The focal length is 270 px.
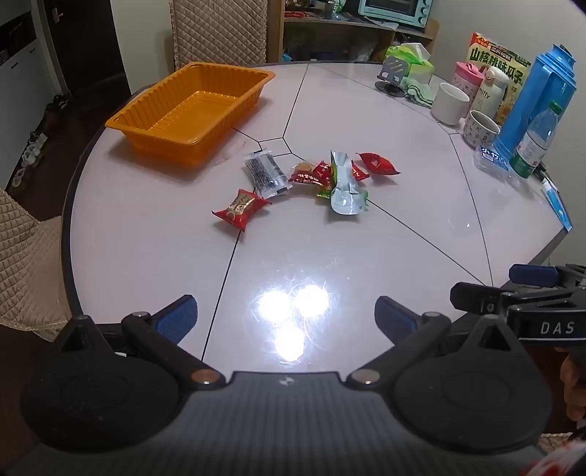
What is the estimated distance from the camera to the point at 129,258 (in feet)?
1.04

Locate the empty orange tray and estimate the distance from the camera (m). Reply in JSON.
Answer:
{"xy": [190, 109], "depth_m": 0.505}

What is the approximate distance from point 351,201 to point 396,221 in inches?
3.07

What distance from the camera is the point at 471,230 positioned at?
37.7 centimetres

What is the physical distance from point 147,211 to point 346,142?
0.35 m

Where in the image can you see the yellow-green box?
[513,66]

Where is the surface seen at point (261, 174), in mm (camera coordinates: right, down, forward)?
(-36, -81, 377)

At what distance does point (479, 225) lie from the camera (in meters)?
0.39

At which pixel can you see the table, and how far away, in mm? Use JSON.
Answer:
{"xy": [403, 121], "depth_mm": 534}

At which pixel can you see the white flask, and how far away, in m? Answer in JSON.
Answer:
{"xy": [489, 91], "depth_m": 0.467}

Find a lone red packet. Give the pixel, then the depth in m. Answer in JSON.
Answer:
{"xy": [377, 164], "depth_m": 0.403}

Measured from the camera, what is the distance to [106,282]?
0.29m

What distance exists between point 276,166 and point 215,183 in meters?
0.09

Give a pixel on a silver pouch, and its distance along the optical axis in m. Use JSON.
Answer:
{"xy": [342, 186], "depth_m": 0.363}

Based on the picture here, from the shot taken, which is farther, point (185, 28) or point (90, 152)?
point (185, 28)

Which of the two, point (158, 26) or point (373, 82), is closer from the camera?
point (373, 82)

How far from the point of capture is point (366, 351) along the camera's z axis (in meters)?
0.27

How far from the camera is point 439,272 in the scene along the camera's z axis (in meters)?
0.33

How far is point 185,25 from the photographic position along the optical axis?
2.844ft

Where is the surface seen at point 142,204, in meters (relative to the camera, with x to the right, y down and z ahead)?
(-0.214, -0.041, 0.366)

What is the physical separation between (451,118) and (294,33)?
115.0 centimetres

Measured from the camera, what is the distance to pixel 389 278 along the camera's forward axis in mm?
325

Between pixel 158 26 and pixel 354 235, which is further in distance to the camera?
pixel 158 26
